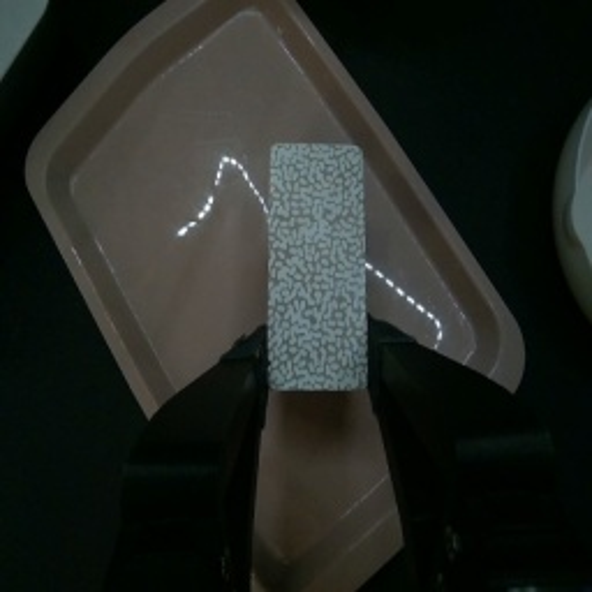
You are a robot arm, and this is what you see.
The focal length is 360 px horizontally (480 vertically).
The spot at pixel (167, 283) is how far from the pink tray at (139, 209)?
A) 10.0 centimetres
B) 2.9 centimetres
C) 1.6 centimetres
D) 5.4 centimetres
B) 2.9 centimetres
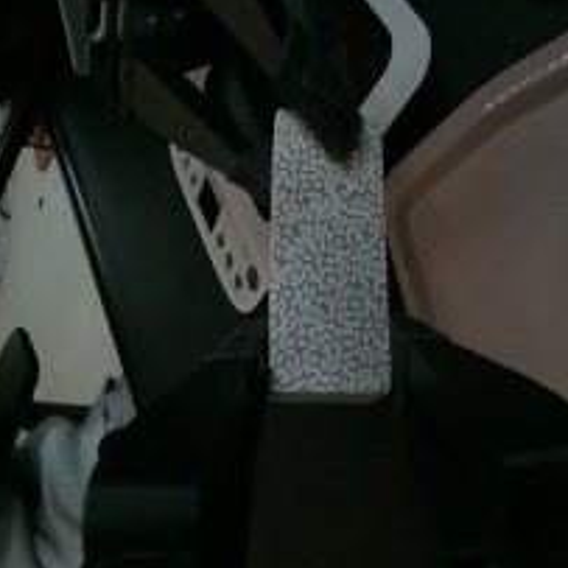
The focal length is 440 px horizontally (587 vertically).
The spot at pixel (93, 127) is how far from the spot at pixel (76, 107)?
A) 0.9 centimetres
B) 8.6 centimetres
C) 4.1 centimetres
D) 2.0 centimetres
C) 4.1 centimetres
